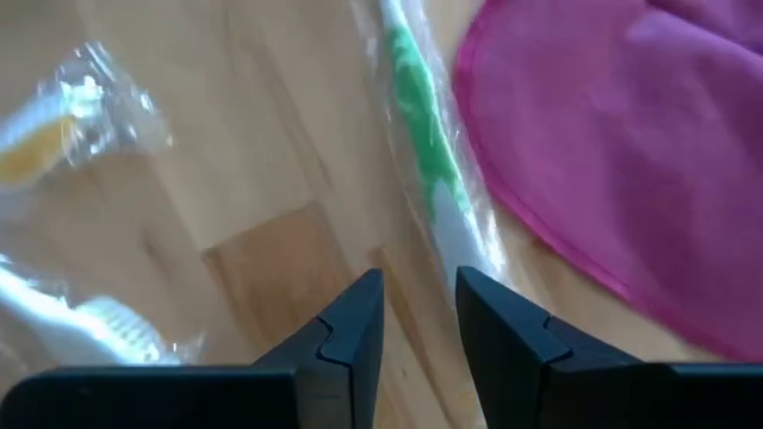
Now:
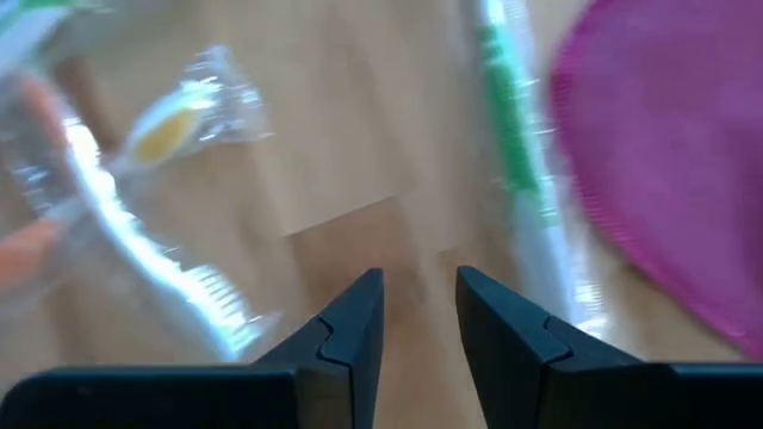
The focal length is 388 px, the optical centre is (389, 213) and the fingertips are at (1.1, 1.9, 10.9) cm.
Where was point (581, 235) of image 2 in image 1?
[492, 219]
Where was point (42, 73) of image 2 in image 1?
out of view
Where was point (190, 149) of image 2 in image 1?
[73, 162]
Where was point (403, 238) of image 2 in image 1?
[330, 242]
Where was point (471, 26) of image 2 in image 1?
[380, 27]
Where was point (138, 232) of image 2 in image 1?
[11, 267]
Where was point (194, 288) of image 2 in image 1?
[95, 324]
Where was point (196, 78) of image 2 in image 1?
[73, 82]
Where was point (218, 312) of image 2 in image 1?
[129, 347]
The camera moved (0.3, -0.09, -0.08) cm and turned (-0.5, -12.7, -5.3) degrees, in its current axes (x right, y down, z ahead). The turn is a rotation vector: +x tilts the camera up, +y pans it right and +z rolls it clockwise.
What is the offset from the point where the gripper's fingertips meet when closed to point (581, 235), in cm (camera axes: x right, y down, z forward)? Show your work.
Match in image 1: (492, 219)
Lens distortion: small, but the point shifts too little to triangulate reliably
Estimated depth ≈ 11.7 cm
Right of the camera = (x - centre x) * depth / focal length = (581 - 389) * 11.7 / 388 = 5.8 cm
Down from the camera = (y - centre y) * depth / focal length = (235 - 213) * 11.7 / 388 = 0.7 cm
Offset = (right, down, depth) - fingertips = (5.8, 0.7, 11.7) - (1.1, 1.9, 10.9) = (4.7, -1.2, 0.8) cm
Between the fingers? maybe
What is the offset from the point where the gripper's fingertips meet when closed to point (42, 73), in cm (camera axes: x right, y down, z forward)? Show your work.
Match in image 1: out of view, so can't triangulate
Estimated depth ≈ 12.0 cm
Right of the camera ≈ -10.9 cm
Down from the camera ≈ -4.4 cm
Offset = (right, down, depth) - fingertips = (-10.9, -4.4, 12.0) - (1.1, 1.9, 10.9) = (-12.0, -6.3, 1.1) cm
Between the fingers? no
